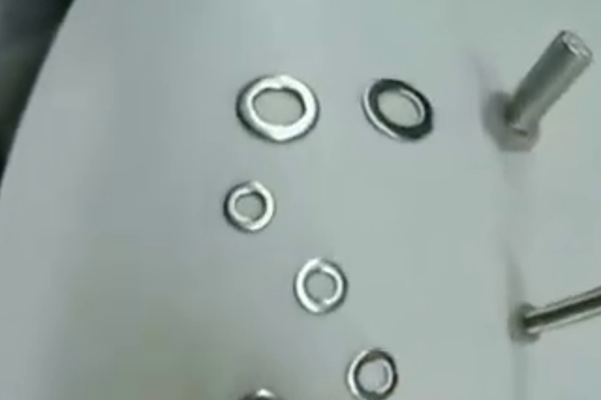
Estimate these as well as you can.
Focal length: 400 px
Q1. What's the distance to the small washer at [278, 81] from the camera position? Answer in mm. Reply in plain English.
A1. The camera is 172 mm from the small washer at [278, 81].

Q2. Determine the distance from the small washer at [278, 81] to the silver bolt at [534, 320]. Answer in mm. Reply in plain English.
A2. They're about 151 mm apart.

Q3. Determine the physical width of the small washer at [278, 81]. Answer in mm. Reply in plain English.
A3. Just about 35 mm.

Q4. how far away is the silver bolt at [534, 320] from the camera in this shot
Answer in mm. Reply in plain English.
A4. It's 126 mm away.

